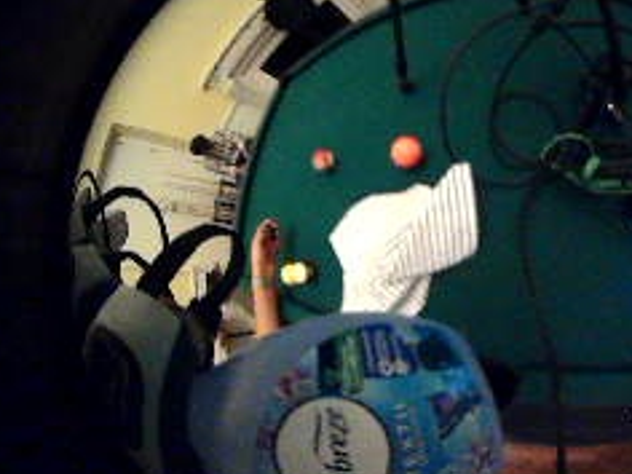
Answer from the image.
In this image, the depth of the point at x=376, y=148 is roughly 433 mm.
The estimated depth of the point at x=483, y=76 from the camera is 235 mm.
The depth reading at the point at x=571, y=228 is 119 mm.
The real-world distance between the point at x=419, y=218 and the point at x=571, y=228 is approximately 228 mm.
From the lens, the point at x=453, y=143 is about 284 mm away.
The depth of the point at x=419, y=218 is 255 mm.
